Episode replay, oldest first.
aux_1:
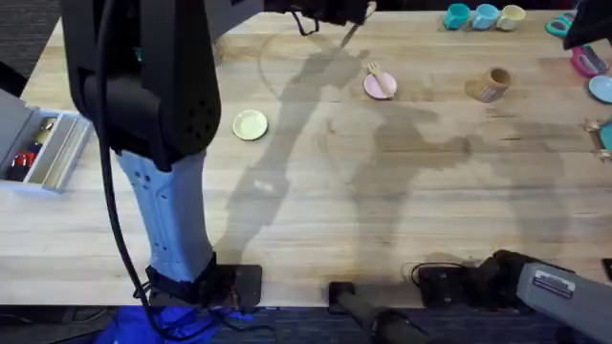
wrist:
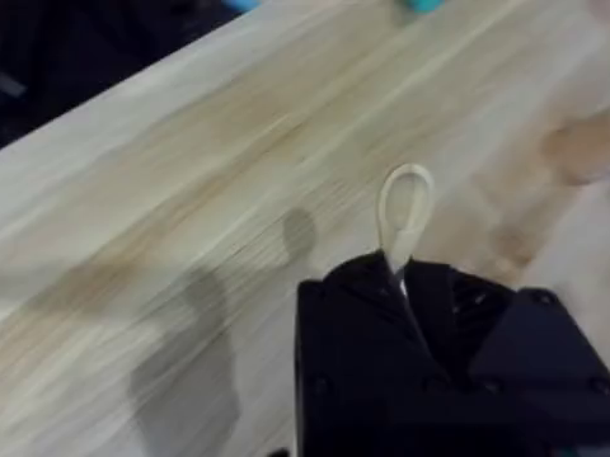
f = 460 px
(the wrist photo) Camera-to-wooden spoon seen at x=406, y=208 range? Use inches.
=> 7.7 inches.
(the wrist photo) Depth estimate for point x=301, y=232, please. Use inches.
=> 13.4 inches.
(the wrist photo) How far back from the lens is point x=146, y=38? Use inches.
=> 41.7 inches.
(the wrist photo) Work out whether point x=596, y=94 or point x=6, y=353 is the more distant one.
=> Point x=596, y=94.
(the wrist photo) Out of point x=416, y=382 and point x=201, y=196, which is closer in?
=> Point x=416, y=382.
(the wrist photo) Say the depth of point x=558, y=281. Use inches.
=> 16.1 inches.
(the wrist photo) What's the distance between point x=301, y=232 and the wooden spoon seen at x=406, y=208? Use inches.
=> 6.0 inches.
